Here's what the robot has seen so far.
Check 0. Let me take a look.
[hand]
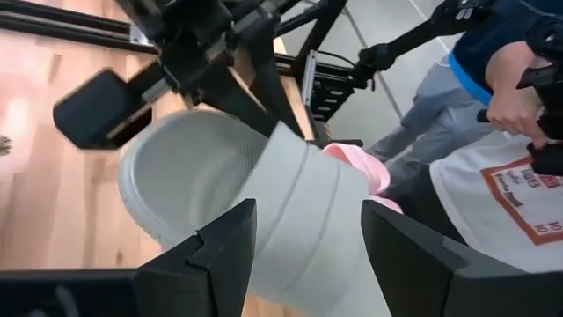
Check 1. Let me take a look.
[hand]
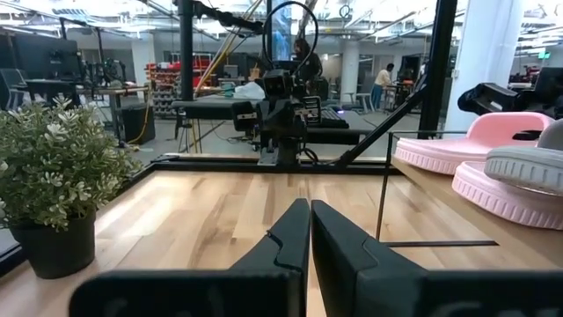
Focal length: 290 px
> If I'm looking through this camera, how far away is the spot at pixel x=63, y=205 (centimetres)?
31.4
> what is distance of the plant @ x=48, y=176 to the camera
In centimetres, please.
31.2
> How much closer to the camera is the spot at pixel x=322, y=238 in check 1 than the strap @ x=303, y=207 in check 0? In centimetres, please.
6.4
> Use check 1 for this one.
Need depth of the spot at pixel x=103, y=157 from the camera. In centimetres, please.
35.2
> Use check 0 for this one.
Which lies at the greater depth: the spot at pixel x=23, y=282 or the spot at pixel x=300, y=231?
spot at pixel x=300, y=231
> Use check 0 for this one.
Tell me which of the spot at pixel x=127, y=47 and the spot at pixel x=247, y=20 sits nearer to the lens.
spot at pixel x=247, y=20
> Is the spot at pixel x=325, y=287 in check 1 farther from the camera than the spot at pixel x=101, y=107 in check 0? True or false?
False
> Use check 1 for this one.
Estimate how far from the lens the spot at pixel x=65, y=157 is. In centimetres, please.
32.7
